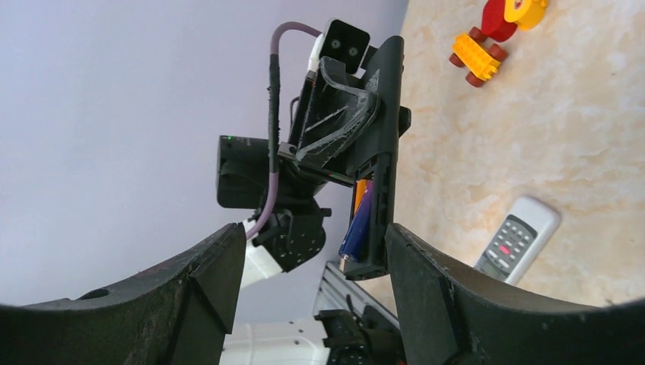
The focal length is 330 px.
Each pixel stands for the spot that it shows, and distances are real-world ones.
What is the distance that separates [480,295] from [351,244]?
89 millimetres

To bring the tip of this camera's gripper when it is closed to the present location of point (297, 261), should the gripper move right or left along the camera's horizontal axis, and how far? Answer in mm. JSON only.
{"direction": "left", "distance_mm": 24}

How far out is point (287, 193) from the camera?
0.356 meters

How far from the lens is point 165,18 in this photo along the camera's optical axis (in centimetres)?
62.6

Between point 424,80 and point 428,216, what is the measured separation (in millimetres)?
273

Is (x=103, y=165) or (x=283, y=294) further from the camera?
(x=283, y=294)

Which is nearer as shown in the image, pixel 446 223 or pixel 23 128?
pixel 446 223

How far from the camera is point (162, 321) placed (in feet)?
0.236

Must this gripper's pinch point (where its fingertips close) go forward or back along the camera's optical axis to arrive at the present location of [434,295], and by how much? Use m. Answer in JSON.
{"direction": "back", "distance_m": 0.061}

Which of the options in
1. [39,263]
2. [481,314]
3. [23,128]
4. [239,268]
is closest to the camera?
[481,314]

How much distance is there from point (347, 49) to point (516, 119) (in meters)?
0.280

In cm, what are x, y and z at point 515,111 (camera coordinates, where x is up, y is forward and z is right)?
(10.1, 45.1, 26.6)

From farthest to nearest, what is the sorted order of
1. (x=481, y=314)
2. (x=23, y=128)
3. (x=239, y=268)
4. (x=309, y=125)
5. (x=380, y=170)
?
1. (x=23, y=128)
2. (x=309, y=125)
3. (x=380, y=170)
4. (x=239, y=268)
5. (x=481, y=314)

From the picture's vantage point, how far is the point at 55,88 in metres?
0.578

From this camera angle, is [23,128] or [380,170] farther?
[23,128]

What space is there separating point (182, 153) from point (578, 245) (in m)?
0.660

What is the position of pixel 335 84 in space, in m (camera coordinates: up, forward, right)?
(0.072, 0.234, 0.009)

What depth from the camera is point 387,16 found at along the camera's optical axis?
2.643ft

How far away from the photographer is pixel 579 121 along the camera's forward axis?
37.3 centimetres

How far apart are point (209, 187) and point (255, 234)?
1.271ft

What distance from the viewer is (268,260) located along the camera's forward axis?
0.360 meters

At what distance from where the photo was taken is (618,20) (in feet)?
1.181

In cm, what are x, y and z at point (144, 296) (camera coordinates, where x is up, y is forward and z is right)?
(-2.4, 7.0, -3.8)

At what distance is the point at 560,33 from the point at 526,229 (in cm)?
25.5

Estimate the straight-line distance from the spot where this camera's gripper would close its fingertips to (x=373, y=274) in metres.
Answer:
0.037

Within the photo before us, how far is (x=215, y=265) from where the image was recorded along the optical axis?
0.347 feet

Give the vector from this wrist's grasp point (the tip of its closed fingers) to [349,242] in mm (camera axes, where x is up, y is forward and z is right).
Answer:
(-8, 10, 17)
